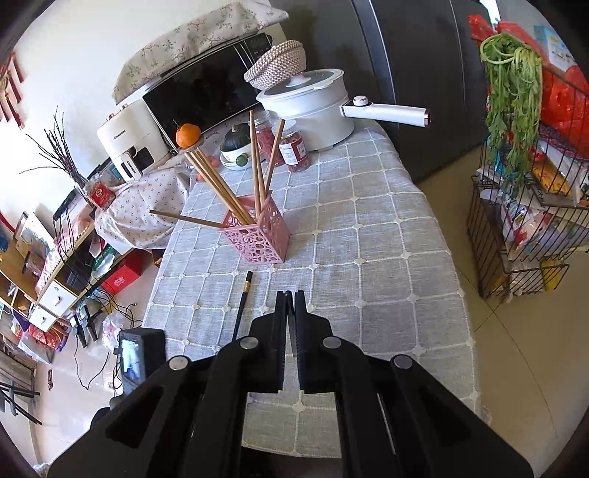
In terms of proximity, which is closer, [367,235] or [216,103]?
[367,235]

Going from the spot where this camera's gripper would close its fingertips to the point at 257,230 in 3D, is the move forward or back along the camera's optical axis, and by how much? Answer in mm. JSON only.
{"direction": "forward", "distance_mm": 195}

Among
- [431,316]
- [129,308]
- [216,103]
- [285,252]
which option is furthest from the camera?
[129,308]

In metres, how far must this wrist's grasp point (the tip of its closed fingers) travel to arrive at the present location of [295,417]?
0.202

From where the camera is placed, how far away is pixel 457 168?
0.759 meters

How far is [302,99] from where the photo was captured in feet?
1.436

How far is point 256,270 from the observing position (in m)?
0.398

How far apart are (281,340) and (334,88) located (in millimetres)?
540

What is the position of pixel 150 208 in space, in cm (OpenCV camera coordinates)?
(-54.4, -13.6, 75.1)

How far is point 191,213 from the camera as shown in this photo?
596 millimetres

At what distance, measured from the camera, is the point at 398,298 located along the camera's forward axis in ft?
0.902

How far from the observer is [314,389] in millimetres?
68

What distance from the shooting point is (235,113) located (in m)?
0.680

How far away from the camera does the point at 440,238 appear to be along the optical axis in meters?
0.302

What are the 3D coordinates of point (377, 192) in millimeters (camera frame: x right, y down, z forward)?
(168, -99, 409)

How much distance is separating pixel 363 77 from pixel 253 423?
2.850ft

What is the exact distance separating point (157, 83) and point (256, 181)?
58.9cm

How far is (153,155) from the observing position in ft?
2.305

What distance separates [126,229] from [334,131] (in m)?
0.858

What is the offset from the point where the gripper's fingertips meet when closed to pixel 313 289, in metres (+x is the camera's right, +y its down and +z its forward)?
(0.034, 0.033, 0.206)

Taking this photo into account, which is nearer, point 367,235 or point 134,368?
point 134,368

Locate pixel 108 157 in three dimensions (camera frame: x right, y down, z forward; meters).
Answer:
(-0.829, -0.390, 0.725)

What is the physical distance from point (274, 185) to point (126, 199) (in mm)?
646

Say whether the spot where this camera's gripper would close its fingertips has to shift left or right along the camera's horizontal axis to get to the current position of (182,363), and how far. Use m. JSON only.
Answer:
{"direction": "left", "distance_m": 0.039}

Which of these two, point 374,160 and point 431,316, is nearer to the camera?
point 431,316

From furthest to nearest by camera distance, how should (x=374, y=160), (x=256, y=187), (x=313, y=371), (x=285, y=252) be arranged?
1. (x=374, y=160)
2. (x=285, y=252)
3. (x=256, y=187)
4. (x=313, y=371)

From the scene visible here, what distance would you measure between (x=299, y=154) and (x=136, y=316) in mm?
1055
